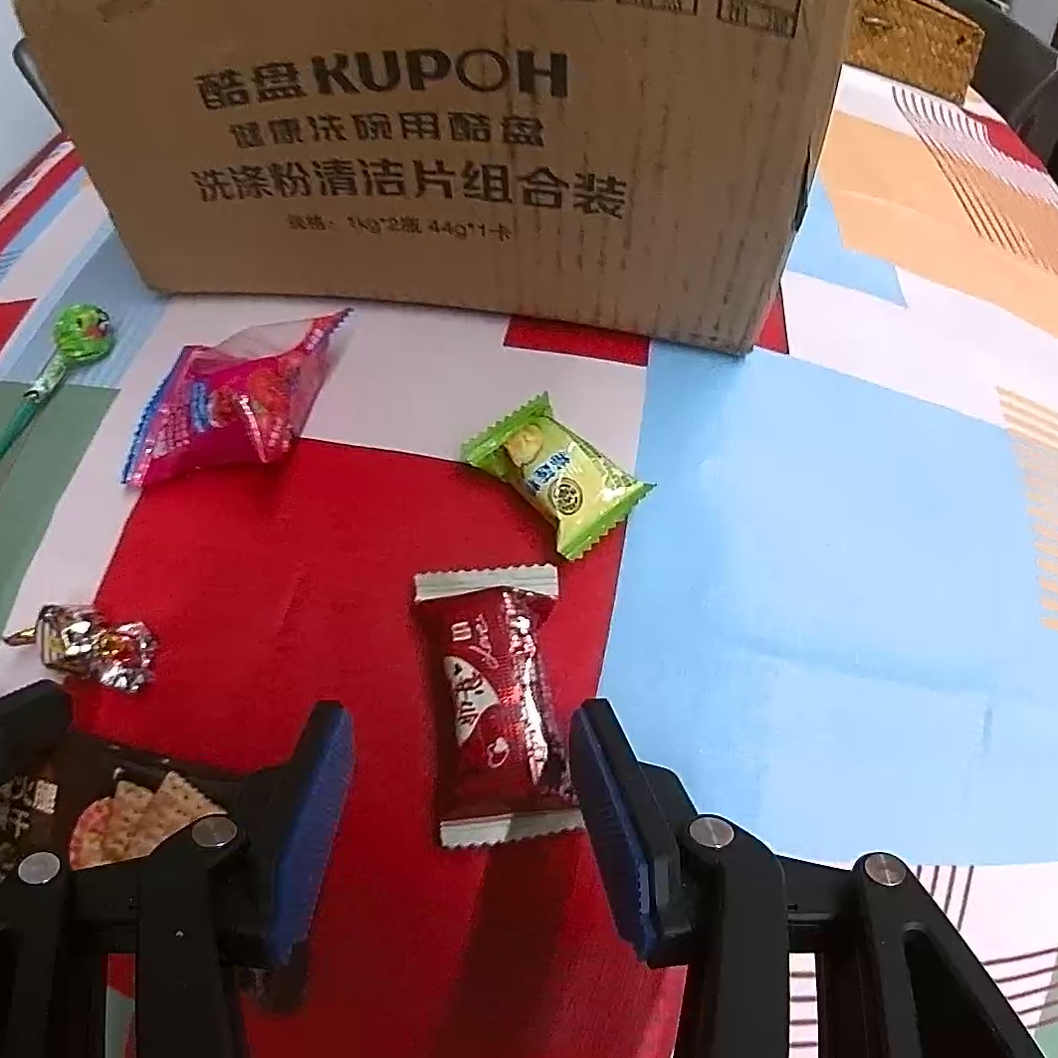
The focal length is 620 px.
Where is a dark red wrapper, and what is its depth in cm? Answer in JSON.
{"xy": [503, 702], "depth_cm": 12.4}
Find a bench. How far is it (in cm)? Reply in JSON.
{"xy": [901, 562], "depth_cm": 14.4}
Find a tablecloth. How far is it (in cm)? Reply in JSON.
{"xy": [851, 513], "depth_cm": 15.2}
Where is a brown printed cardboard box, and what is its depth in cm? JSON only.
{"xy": [453, 114], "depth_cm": 12.3}
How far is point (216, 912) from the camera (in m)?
0.062
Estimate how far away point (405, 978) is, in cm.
11.5
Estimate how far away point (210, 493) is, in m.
0.177
